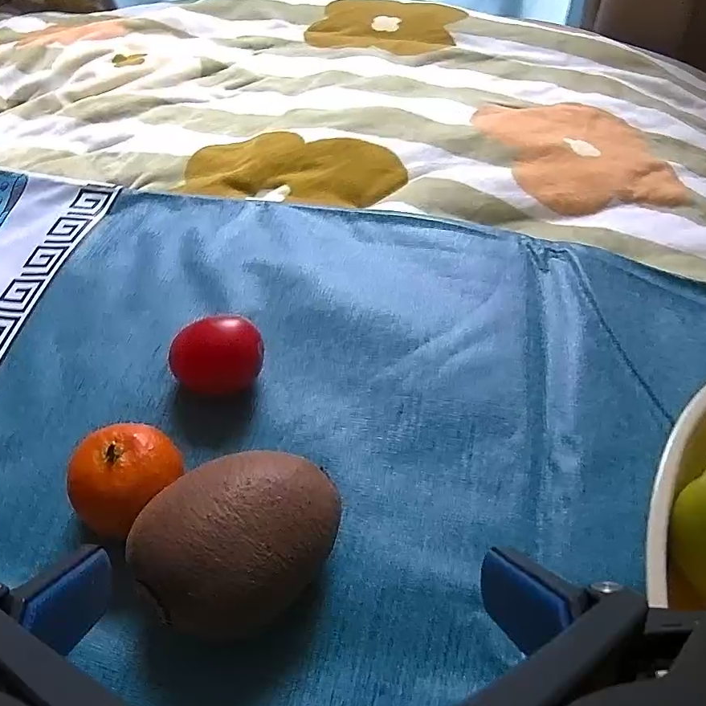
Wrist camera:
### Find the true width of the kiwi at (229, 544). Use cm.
6.2 cm.

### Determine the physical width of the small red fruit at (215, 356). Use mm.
35 mm.

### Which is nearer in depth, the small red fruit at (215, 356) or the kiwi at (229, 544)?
The kiwi.

